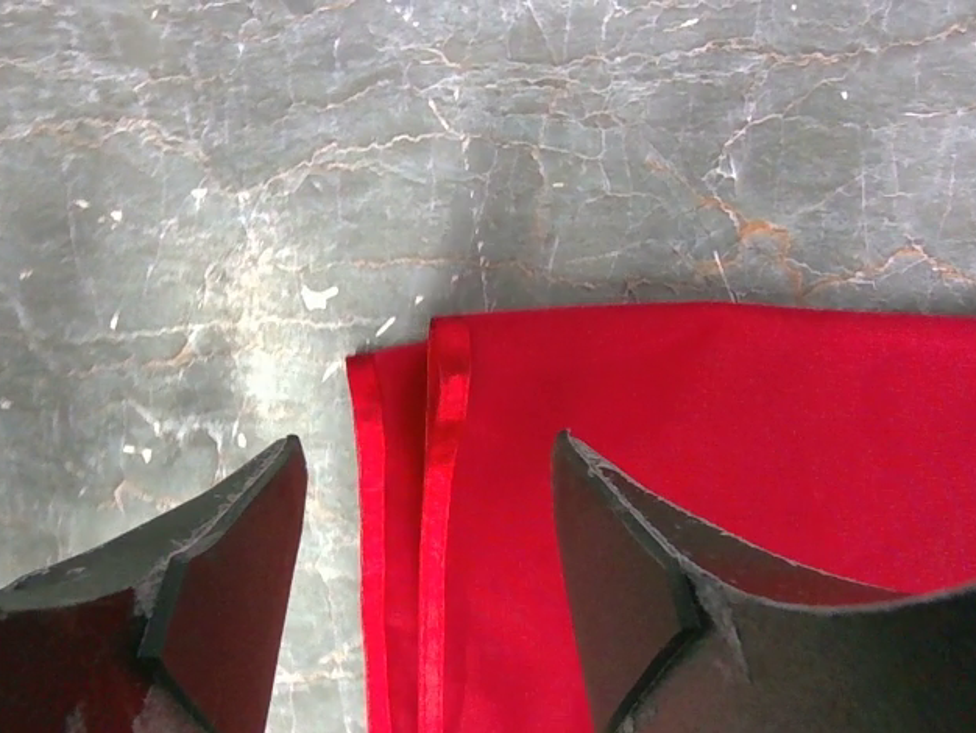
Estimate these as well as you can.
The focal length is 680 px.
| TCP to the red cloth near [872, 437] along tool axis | 4 cm. |
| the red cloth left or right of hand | Right. |
